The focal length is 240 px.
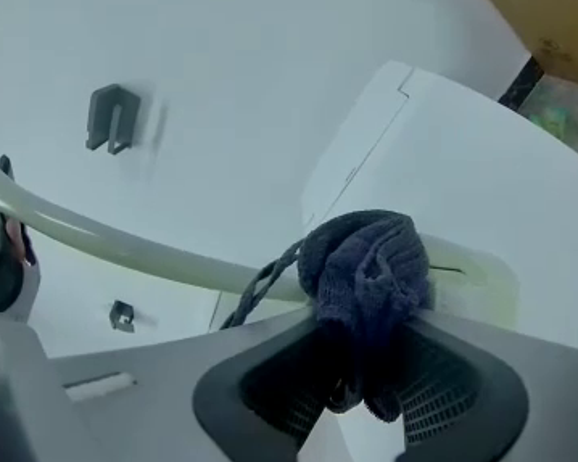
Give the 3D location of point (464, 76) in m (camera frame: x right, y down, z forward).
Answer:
(0.468, -0.425, 0.463)

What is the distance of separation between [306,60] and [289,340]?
0.62 metres

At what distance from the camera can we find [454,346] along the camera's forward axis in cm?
6.2

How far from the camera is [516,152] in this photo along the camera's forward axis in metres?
0.13

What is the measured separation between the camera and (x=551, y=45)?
25.8 centimetres

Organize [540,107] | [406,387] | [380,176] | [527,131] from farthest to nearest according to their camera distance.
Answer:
[540,107] → [380,176] → [527,131] → [406,387]

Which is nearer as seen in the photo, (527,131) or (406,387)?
(406,387)

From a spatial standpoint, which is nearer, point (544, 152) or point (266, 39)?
point (544, 152)

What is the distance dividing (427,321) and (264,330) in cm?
6.0

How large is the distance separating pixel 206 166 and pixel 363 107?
499mm

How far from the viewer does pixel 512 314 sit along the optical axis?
0.397 ft

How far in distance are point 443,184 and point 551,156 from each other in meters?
0.11

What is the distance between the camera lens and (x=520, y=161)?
0.417ft

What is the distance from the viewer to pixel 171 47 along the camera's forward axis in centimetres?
51.5

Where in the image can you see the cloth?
(366, 264)

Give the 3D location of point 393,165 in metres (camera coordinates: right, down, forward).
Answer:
(0.139, -0.088, 0.298)

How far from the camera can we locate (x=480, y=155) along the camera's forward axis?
0.17 meters

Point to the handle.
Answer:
(115, 242)

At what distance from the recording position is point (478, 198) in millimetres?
164
